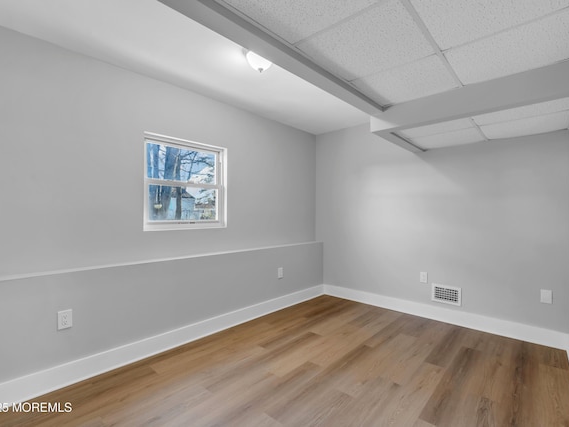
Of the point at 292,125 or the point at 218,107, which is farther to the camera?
the point at 292,125

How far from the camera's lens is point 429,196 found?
134 inches

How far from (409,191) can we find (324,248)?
1527 millimetres

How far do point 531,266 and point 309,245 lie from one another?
252cm

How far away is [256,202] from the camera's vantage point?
3.70 meters

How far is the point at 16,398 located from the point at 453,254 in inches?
154

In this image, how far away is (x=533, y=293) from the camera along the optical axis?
9.02ft

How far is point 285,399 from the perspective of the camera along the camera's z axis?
6.38 ft

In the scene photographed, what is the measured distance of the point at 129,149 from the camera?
8.53 feet

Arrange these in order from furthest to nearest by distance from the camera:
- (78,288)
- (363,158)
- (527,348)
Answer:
(363,158) → (527,348) → (78,288)

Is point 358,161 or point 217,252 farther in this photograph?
point 358,161

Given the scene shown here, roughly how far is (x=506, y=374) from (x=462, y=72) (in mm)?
2232

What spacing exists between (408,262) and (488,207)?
106 centimetres

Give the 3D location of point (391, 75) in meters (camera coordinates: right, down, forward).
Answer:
(0.68, -0.87, 1.83)

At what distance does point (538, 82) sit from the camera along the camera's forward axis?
169 cm

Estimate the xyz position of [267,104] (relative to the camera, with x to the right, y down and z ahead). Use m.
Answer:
(-0.19, -1.25, 3.35)

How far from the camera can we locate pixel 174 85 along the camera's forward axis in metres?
2.87

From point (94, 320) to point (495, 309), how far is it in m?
3.70

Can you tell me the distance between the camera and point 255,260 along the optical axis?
3508mm

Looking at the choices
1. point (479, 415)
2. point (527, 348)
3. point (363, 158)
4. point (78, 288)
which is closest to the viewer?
point (479, 415)

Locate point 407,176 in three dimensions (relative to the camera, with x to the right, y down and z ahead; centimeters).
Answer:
(153, -46, 359)

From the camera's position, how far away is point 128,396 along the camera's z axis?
6.51 feet

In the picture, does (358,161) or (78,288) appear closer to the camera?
(78,288)
